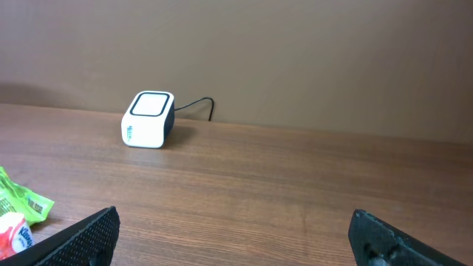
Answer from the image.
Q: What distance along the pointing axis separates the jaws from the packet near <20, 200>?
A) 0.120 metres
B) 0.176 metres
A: B) 0.176 metres
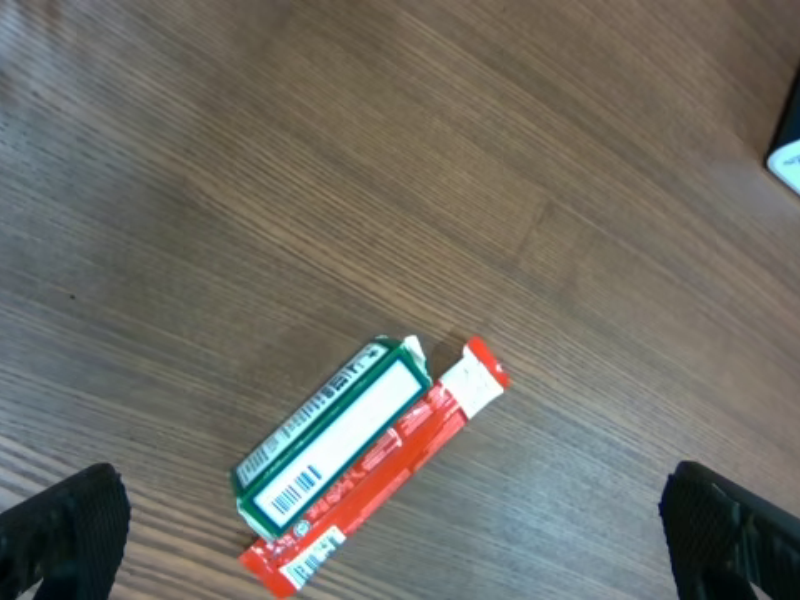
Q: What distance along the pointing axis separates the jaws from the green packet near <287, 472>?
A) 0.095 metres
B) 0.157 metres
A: A) 0.095 metres
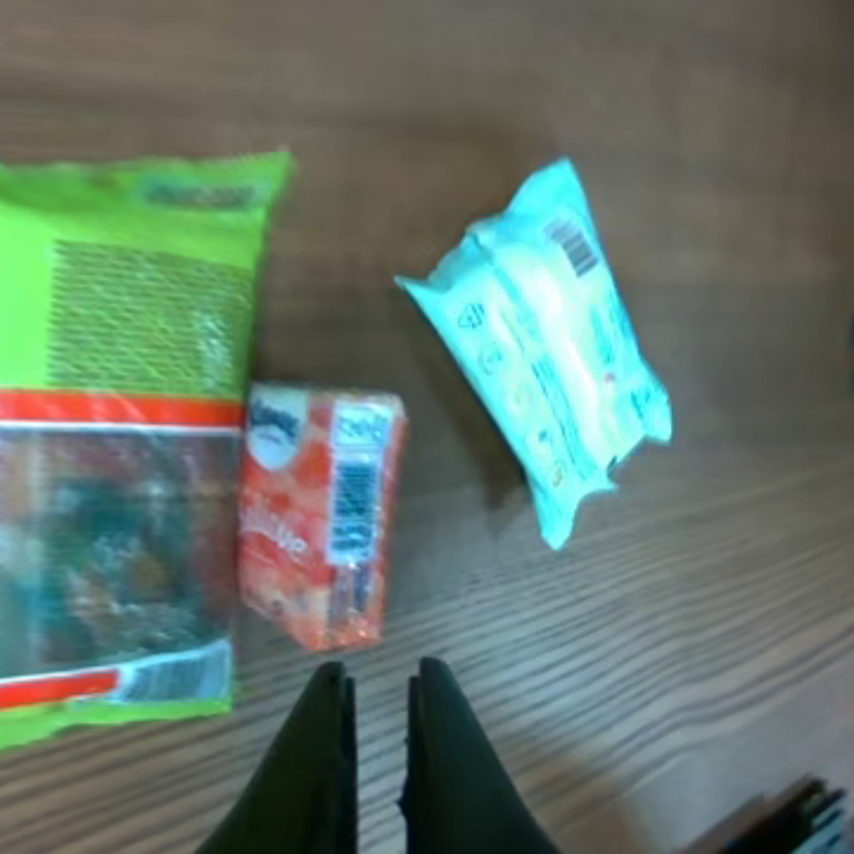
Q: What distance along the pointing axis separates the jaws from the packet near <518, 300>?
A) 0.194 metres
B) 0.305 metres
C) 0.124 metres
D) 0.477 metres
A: A) 0.194 metres
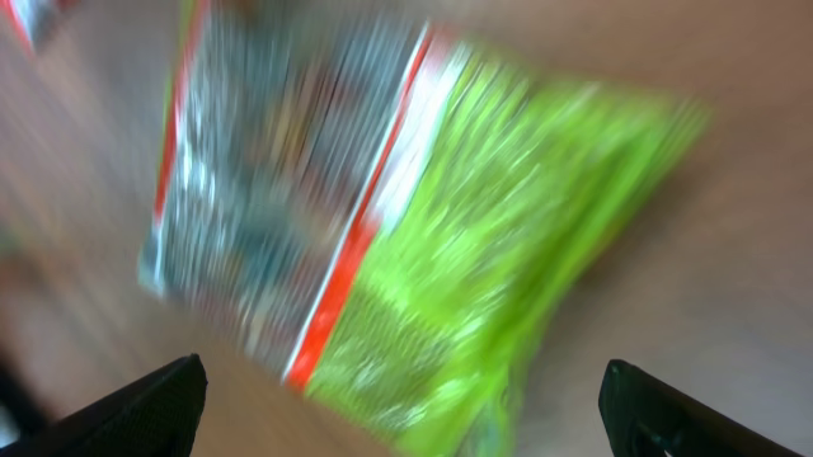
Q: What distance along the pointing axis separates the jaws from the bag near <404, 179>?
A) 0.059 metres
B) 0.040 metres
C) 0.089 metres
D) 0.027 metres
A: A) 0.059 metres
